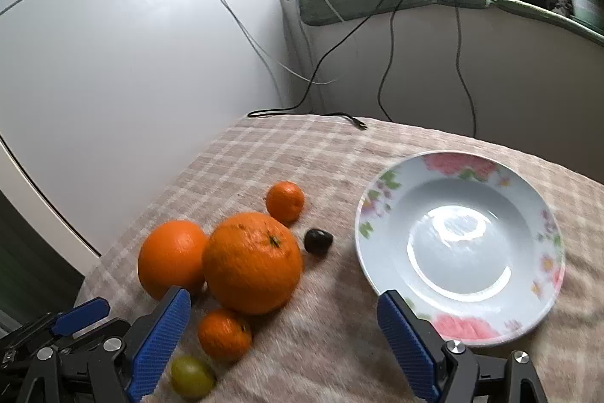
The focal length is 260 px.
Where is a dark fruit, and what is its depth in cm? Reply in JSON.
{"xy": [318, 241], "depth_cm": 22.0}
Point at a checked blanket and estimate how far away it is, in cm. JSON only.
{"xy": [322, 398], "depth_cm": 15.2}
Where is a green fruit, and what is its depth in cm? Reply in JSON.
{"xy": [192, 377], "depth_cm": 16.0}
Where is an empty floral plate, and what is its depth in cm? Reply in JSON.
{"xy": [459, 244], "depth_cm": 19.0}
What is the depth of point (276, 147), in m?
0.361
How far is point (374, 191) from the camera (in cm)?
21.5
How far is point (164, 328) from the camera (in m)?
0.083
